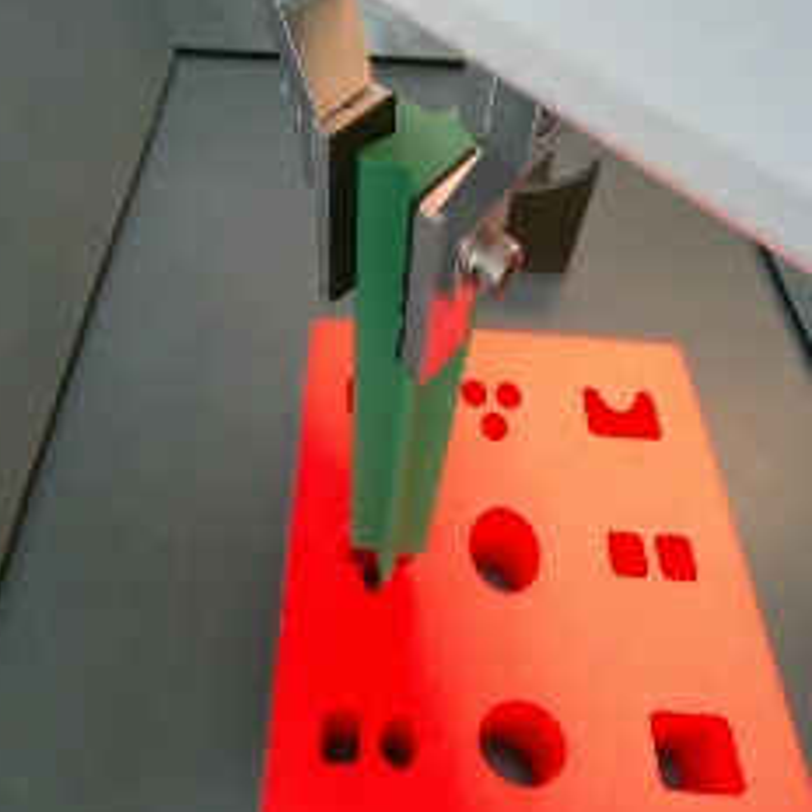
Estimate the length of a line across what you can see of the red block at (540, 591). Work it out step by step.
True size ≈ 22.7 cm
Edge pixels: (288, 591), (750, 591)
Apparent size = 750 − 288 = 462 px
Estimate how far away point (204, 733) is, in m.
0.281
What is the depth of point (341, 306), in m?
0.418
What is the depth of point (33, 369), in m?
0.356
